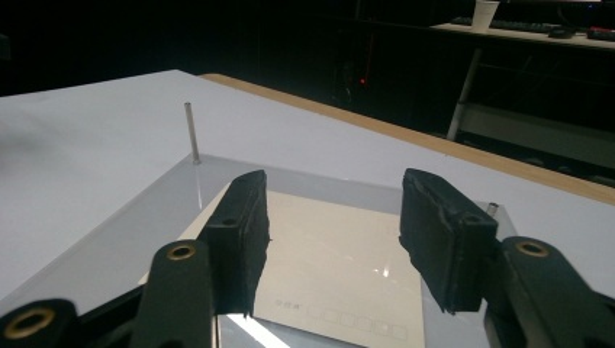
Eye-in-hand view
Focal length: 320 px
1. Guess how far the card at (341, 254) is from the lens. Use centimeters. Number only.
24.5
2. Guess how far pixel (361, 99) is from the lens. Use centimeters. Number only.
212.6
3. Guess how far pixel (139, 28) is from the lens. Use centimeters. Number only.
97.6
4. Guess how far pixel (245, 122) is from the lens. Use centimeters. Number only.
46.5
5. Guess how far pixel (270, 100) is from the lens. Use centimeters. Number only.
55.9
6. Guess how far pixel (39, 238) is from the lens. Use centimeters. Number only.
23.8
